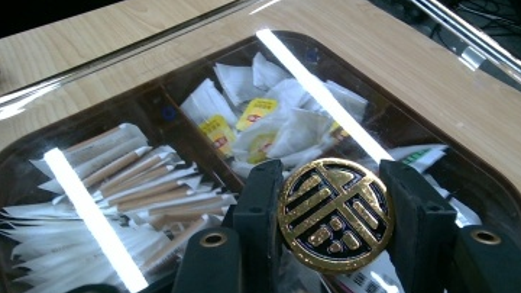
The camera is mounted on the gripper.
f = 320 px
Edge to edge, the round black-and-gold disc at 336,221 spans 0.032 m.
